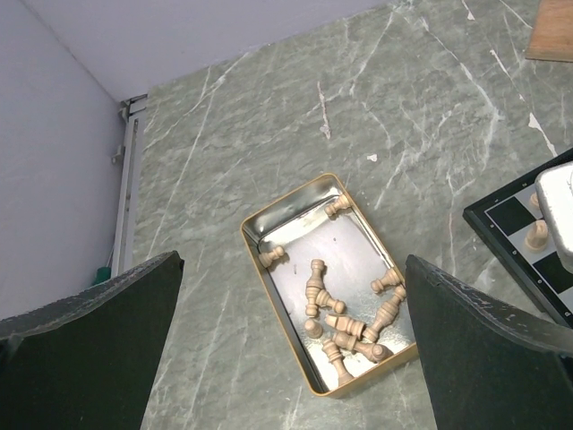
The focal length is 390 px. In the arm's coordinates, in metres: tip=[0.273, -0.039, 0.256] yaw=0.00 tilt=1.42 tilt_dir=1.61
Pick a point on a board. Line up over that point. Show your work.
Board: at (568, 295)
Where the gripper would land: (370, 365)
Offset right in the picture ≈ 0.171 m
Offset up in the picture ≈ 0.047 m
Picture right, in the arm's axes = (cos(yaw), sin(yaw)) = (cos(0.00), sin(0.00)) = (1.000, 0.000)
Picture up, in the arm's axes = (-sin(yaw), cos(yaw)) = (0.000, 1.000)
Move = offset right * picture right + offset up * picture up = 0.171 * (1.000, 0.000) + 0.047 * (0.000, 1.000) = (0.171, 0.047) m
Target = tip + move = (0.273, -0.039) + (0.171, 0.047) = (0.444, 0.008) m
Distance to move = sqrt(0.171^2 + 0.047^2) = 0.177 m
Lined up before the move (within 0.02 m)? 0.177 >= 0.02, so no
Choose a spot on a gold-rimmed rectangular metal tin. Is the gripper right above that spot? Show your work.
Gold-rimmed rectangular metal tin: at (291, 224)
Where the gripper would land: (370, 365)
Offset right in the picture ≈ -0.079 m
Offset up in the picture ≈ 0.155 m
Picture right, in the arm's axes = (cos(yaw), sin(yaw)) = (cos(0.00), sin(0.00)) = (1.000, 0.000)
Picture up, in the arm's axes = (-sin(yaw), cos(yaw)) = (0.000, 1.000)
Move = offset right * picture right + offset up * picture up = -0.079 * (1.000, 0.000) + 0.155 * (0.000, 1.000) = (-0.079, 0.155) m
Target = tip + move = (0.273, -0.039) + (-0.079, 0.155) = (0.194, 0.116) m
Distance to move = sqrt((-0.079)^2 + 0.155^2) = 0.174 m
Lined up (within 0.02 m)? 0.174 >= 0.02, so no
